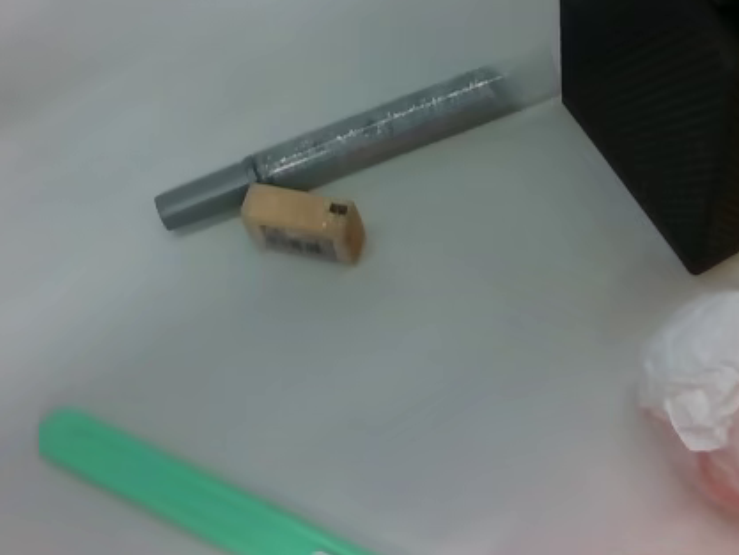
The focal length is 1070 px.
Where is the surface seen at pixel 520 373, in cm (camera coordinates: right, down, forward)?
(4.2, 2.6, 29.8)

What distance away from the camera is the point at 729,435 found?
235 mm

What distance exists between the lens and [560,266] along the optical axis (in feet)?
1.012

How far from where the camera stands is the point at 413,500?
288 mm

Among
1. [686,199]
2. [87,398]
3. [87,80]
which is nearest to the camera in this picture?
[686,199]

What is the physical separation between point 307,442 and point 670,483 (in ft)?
0.319

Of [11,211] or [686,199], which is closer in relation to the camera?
[686,199]

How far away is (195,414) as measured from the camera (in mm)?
308

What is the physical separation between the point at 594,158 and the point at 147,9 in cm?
16.4

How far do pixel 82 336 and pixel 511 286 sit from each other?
0.421 ft

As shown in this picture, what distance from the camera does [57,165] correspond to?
35.2 cm

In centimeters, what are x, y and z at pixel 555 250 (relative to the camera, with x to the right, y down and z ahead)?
(5.4, -0.8, 31.1)

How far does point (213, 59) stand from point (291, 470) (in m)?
0.144

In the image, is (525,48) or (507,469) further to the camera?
(525,48)

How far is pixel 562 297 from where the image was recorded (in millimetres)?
305

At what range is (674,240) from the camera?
0.983ft

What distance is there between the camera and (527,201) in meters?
0.319

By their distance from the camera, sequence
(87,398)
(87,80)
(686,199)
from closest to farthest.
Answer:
(686,199) → (87,398) → (87,80)

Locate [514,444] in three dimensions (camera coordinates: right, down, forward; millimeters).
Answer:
(39, 45, 290)

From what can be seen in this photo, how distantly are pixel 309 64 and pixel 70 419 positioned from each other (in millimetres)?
135

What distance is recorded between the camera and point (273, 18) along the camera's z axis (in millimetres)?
362

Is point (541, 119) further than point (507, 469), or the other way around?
point (541, 119)

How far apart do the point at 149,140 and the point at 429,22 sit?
10.0cm
